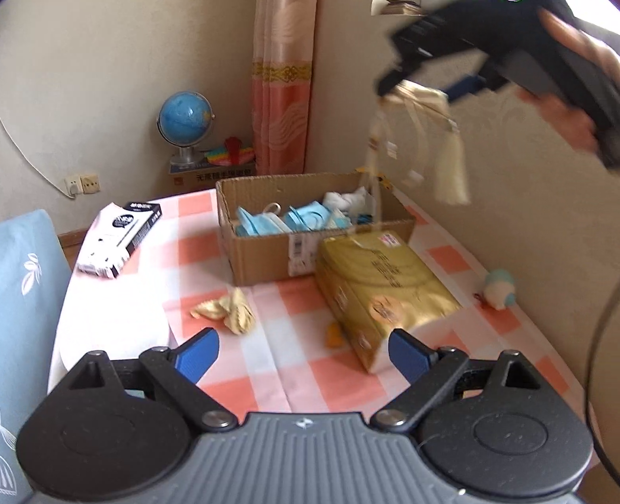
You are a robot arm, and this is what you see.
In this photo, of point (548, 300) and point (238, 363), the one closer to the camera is point (238, 363).
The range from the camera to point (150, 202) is forty-three centimetres.
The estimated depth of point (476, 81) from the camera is twenty-one centimetres.
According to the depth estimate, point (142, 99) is ninety-four centimetres from the camera.
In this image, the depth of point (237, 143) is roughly one hundred seventeen centimetres.
